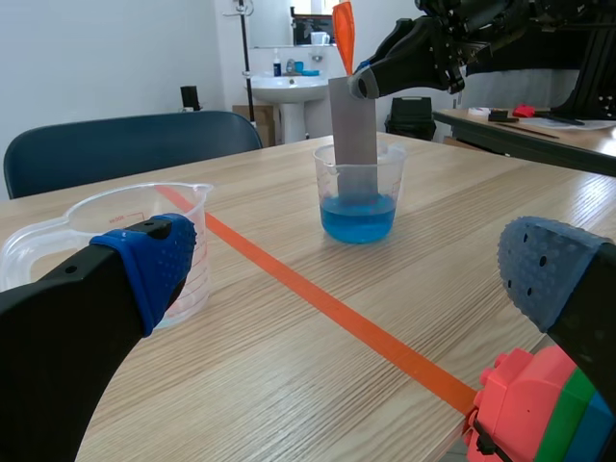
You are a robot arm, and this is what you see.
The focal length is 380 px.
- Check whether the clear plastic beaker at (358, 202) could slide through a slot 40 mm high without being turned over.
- No
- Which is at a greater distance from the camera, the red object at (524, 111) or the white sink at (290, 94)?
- The white sink
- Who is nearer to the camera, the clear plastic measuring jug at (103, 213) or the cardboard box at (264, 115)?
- The clear plastic measuring jug
